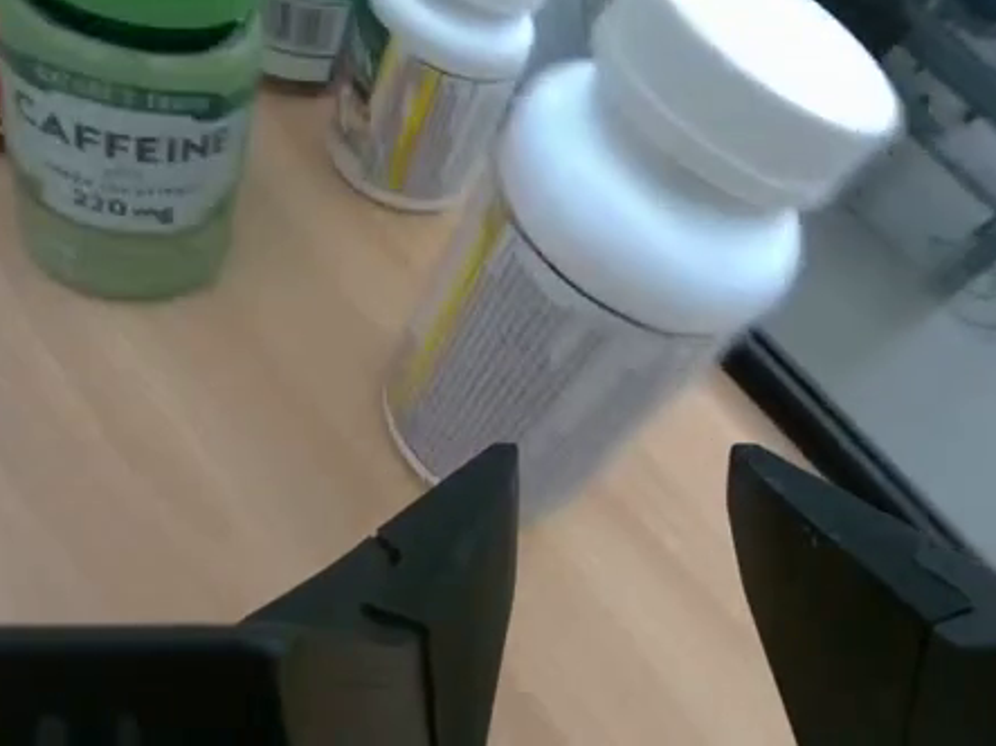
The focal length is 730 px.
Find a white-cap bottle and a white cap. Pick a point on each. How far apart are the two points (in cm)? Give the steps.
White-cap bottle: at (430, 61), depth ≈ 20.1 cm
White cap: at (740, 75), depth ≈ 10.5 cm
Offset in the image plane ≈ 7.4 cm
Depth offset = 20.1 − 10.5 = 9.6 cm
Straight-line distance = √(offset in the image plane² + depth offset²) = √(7.4² + 9.6²) = 12.1 cm
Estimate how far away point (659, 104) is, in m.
0.114
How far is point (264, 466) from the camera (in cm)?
17.7
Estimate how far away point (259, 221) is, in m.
0.218
